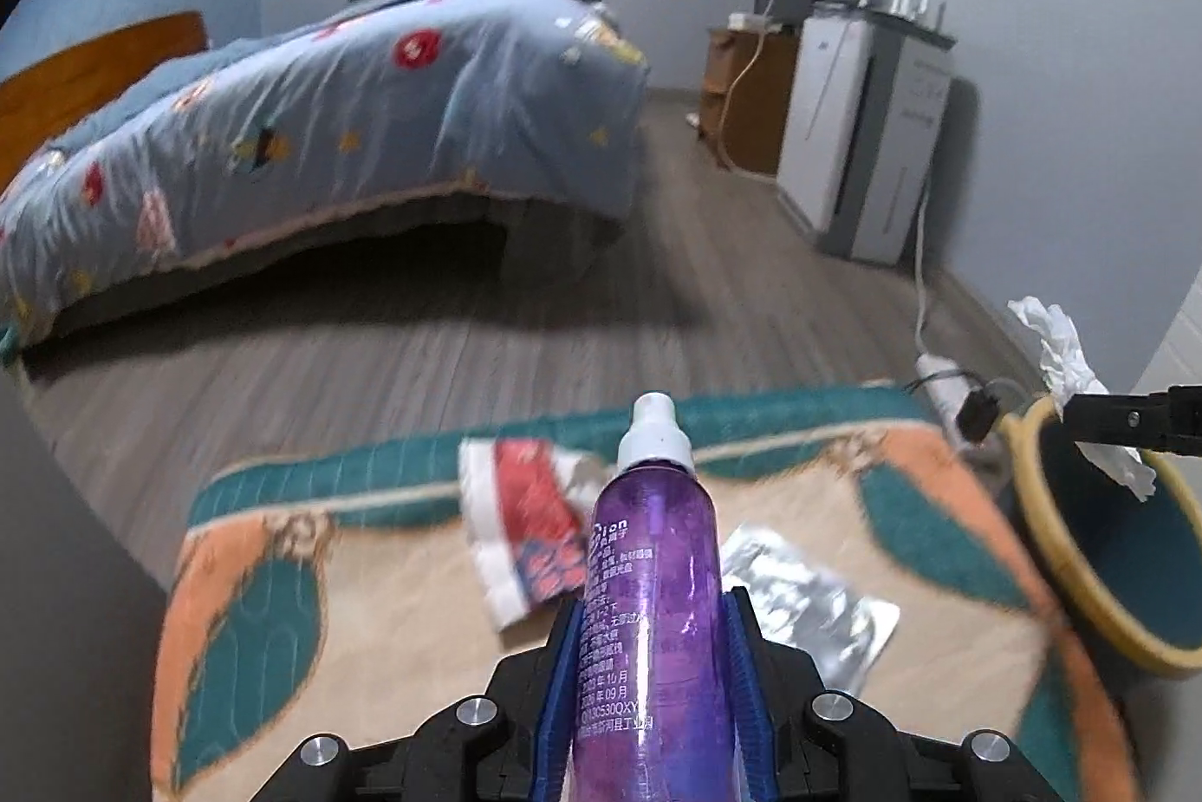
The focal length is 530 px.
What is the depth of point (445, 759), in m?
0.064
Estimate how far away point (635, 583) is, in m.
0.106
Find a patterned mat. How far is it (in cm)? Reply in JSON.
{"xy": [383, 642], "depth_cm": 22.0}
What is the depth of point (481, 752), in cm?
6.9
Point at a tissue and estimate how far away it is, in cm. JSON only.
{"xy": [1058, 348], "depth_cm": 17.8}
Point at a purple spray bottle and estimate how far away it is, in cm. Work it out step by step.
Location: (654, 599)
Edges: (583, 616), (723, 618)
Apparent span = √((723 - 583)² + (618 - 616)²) = 140 px
True span ≈ 2.9 cm
Depth = focal length · true span / apparent span = 530 · 2.9 / 140 = 11.0 cm
